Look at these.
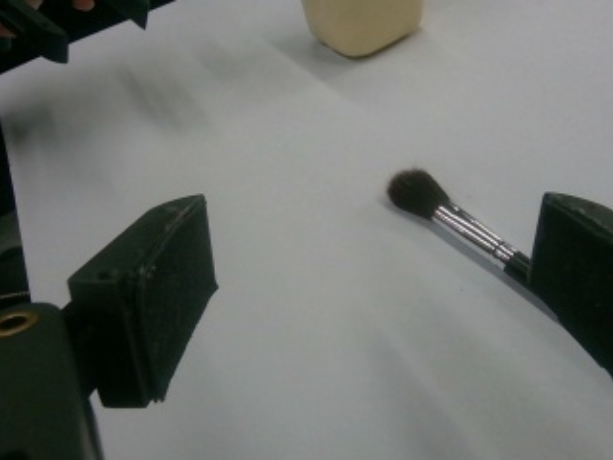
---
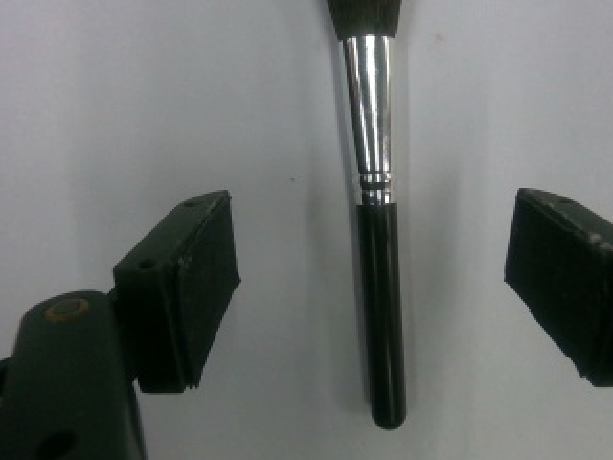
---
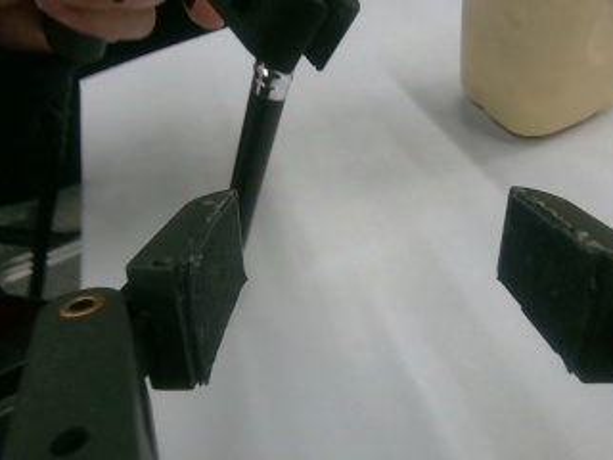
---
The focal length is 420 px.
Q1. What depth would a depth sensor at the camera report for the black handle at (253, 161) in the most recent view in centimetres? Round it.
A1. 15 cm

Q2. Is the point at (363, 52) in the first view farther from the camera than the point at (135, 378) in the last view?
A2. Yes

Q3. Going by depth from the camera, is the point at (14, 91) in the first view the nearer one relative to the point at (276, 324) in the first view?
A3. No

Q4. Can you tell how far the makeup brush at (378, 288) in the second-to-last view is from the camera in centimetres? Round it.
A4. 12 cm

